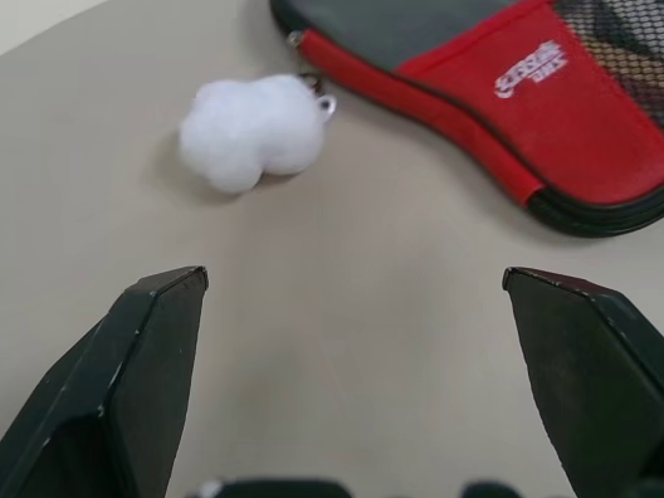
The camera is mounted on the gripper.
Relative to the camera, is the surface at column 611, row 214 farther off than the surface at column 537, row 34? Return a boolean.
false
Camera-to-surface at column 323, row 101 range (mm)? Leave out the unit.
224
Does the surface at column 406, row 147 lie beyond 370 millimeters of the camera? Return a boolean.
false
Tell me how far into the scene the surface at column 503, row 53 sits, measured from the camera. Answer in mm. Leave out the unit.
229
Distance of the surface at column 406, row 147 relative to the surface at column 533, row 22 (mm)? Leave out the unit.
94
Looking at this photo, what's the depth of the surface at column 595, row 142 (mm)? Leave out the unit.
204
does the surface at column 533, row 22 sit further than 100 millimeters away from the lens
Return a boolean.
true
